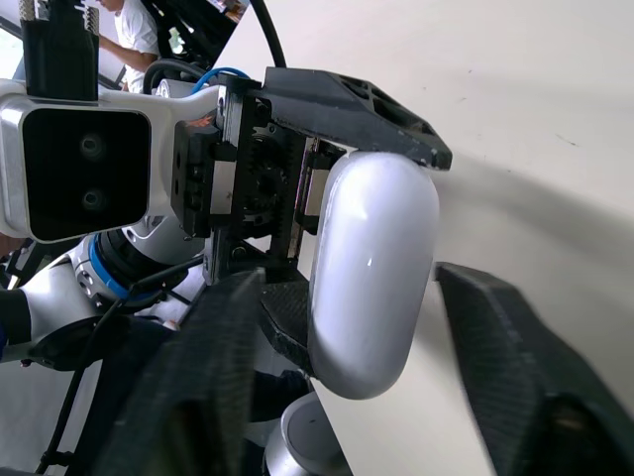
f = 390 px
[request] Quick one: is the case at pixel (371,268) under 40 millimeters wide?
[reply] yes
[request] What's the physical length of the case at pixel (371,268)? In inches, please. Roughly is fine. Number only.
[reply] 2
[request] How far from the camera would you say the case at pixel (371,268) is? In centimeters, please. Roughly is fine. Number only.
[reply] 7
